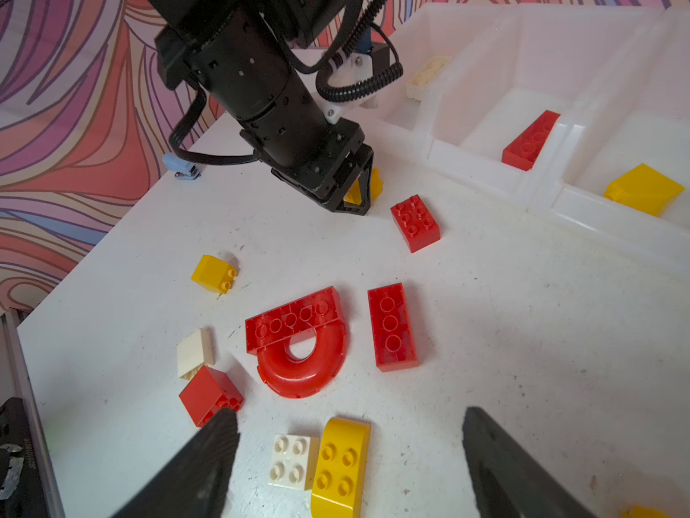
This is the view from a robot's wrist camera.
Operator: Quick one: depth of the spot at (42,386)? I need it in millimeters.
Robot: 384 mm.
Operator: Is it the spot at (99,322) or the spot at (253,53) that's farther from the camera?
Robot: The spot at (99,322).
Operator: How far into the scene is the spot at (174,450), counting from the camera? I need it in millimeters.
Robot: 280 mm.
